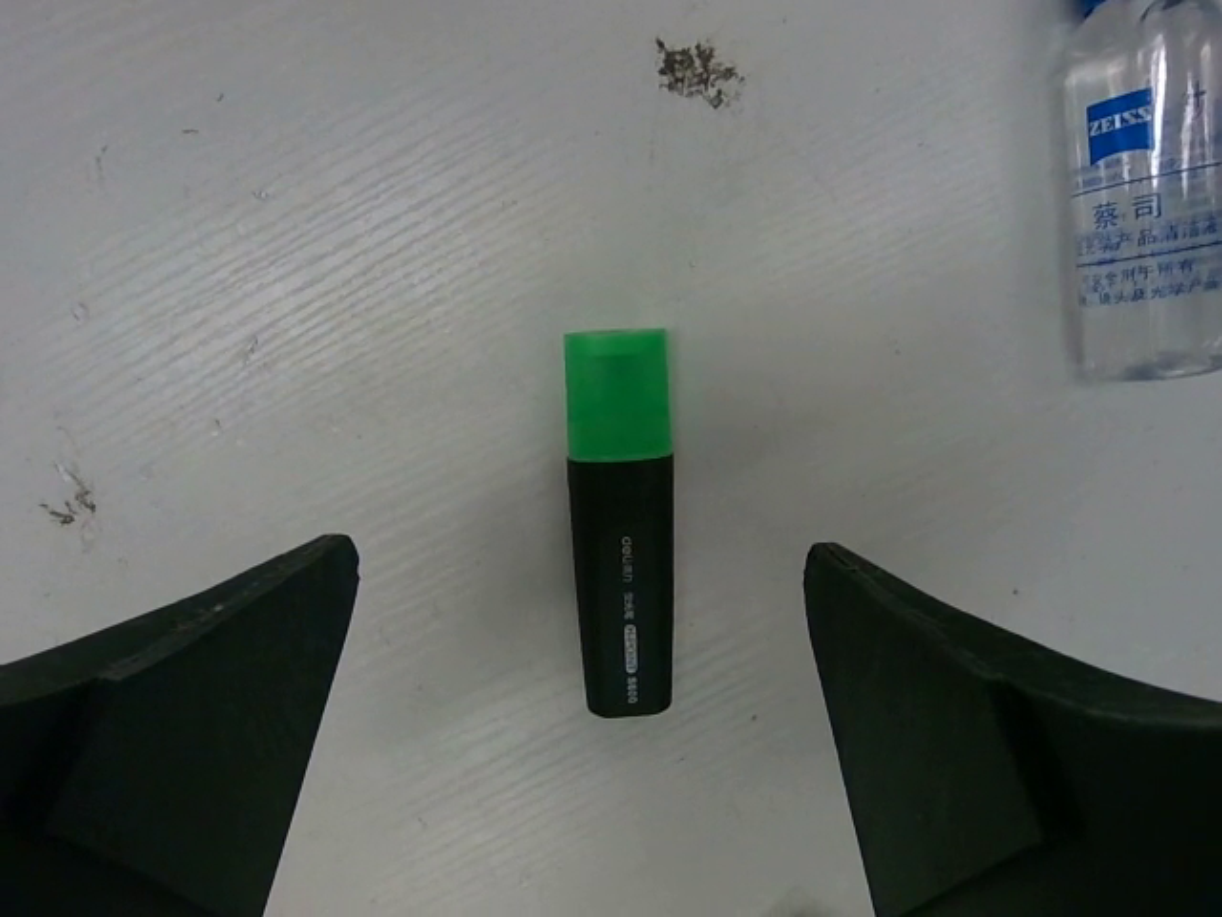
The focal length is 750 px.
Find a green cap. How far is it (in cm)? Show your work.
Pixel: (619, 398)
Endpoints: (615, 330), (620, 460)
Size in pixels = sqrt((620 - 615)^2 + (460 - 330)^2) = 130 px
Physical size: about 3.2 cm
Depth = focal length * physical size / size in pixels = 750 * 3.2 / 130 = 18.5 cm
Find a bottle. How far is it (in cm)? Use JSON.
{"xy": [1140, 211], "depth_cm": 17.3}
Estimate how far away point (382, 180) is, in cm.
18.7
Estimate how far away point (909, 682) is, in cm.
9.9
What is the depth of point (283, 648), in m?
0.12
